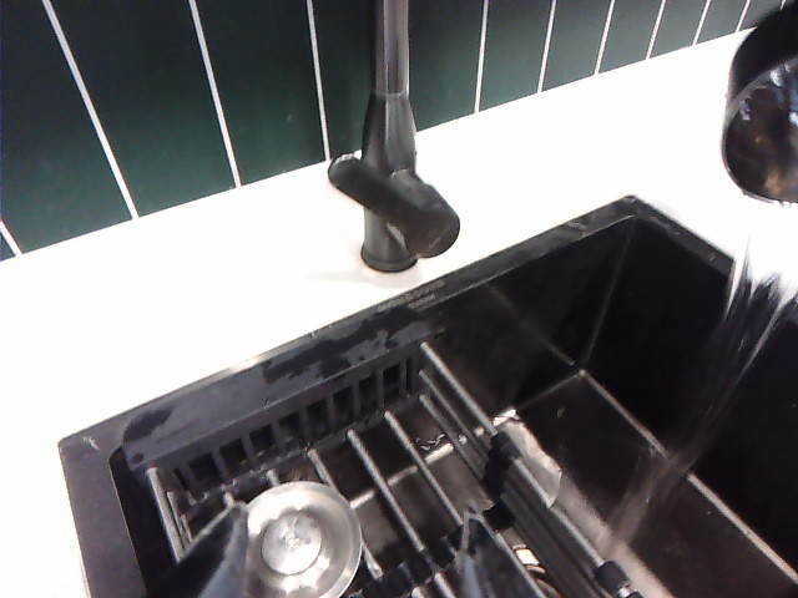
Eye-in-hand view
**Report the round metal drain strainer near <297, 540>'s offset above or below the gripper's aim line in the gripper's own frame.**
22.1 centimetres down

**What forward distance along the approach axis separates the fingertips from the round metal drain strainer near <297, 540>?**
17.0 centimetres

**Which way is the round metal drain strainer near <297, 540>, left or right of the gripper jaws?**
Left

